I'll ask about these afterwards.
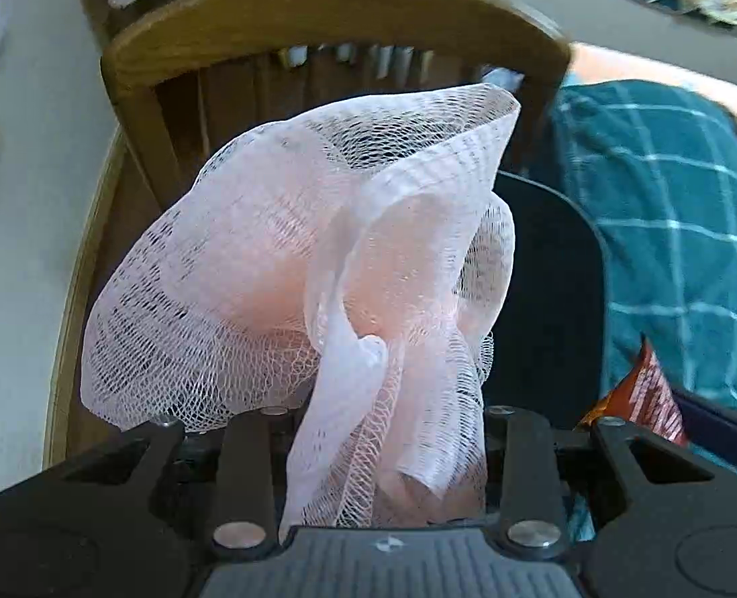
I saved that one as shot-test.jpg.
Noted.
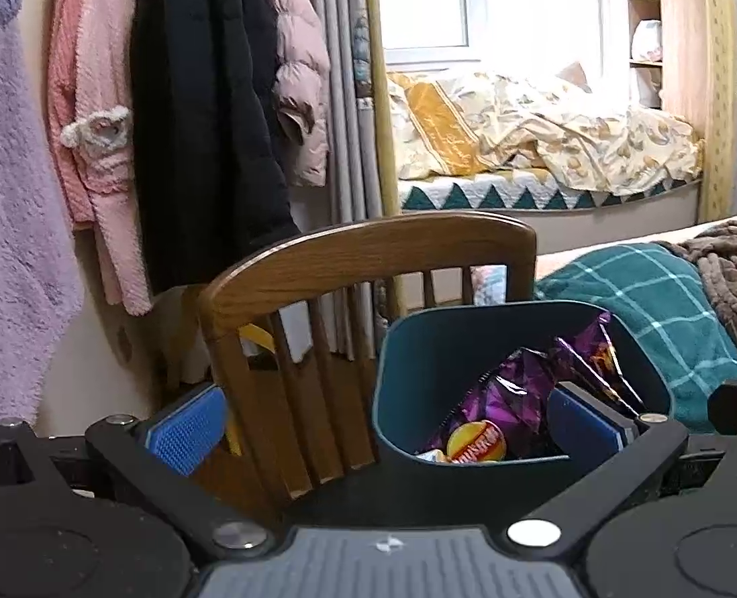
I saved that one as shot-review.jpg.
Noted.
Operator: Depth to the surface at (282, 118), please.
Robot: 104.1 cm
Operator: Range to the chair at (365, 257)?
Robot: 62.7 cm
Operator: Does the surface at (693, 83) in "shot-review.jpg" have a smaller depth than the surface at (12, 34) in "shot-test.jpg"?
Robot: no
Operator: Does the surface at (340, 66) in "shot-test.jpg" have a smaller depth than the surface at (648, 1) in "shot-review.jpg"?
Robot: yes
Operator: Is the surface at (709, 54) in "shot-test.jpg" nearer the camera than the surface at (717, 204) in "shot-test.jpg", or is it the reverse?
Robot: the surface at (717, 204) in "shot-test.jpg"
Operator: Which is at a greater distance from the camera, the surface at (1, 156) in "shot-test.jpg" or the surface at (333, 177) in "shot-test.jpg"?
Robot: the surface at (1, 156) in "shot-test.jpg"
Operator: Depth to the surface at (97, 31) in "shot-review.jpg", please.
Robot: 82.5 cm
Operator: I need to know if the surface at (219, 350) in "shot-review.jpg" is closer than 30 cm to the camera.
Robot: no
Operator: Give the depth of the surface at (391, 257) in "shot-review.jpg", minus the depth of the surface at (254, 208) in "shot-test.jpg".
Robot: 51.9 cm
